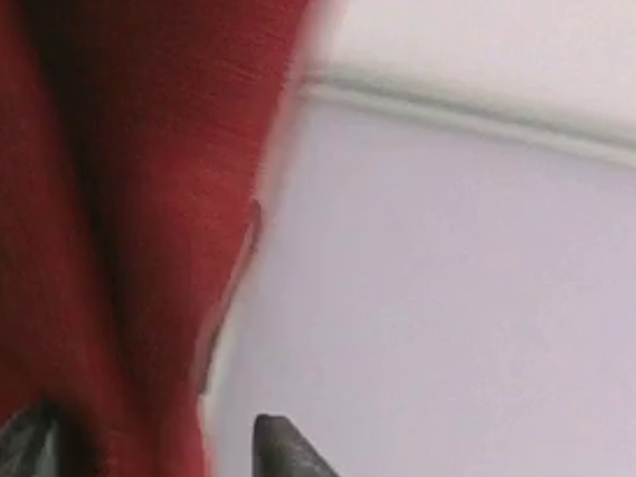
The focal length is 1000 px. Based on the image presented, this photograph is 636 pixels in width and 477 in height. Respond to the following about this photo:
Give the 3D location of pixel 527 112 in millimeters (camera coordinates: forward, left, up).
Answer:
(949, -184, 112)

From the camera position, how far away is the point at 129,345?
0.134 meters

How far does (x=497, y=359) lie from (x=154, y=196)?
33.29 inches

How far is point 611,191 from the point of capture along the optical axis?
0.958 metres

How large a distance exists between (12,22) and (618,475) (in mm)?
903

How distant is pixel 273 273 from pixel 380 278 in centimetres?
10.0

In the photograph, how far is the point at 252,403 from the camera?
0.951 m

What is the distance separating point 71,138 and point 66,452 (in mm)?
43

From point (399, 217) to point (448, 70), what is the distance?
144 millimetres

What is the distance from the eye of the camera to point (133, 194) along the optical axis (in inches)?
5.25

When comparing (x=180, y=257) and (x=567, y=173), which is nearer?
(x=180, y=257)

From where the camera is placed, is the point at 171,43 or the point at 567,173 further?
the point at 567,173

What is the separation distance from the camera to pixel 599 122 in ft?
3.086

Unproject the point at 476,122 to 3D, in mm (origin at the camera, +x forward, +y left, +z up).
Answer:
(961, -141, 105)

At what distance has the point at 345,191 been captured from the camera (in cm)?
96.3

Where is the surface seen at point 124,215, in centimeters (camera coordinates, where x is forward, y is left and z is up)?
(13.3, 2.6, 0.3)

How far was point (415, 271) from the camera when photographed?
3.140ft

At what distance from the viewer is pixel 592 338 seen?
3.117ft

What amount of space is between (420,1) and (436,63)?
0.514 ft

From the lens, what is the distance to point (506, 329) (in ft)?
3.123

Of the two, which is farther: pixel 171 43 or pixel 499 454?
pixel 499 454
